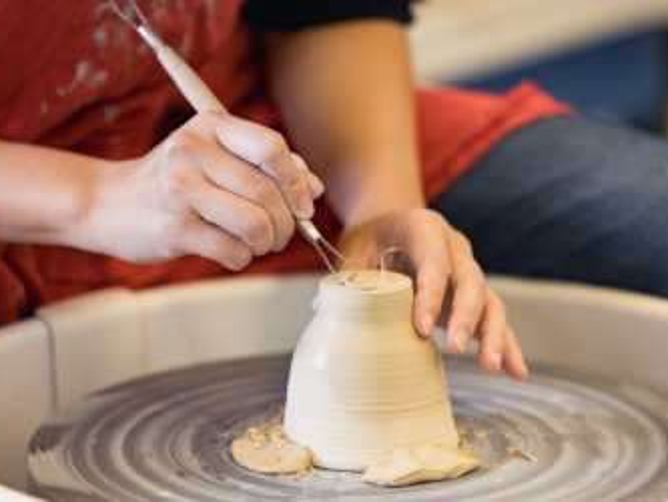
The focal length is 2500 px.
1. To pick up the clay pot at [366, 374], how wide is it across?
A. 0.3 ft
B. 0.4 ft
A.
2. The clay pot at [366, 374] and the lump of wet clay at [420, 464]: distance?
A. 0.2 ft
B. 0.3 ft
A.
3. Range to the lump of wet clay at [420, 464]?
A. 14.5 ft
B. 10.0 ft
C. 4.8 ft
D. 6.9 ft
C.
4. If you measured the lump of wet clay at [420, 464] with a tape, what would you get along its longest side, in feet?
0.2 ft
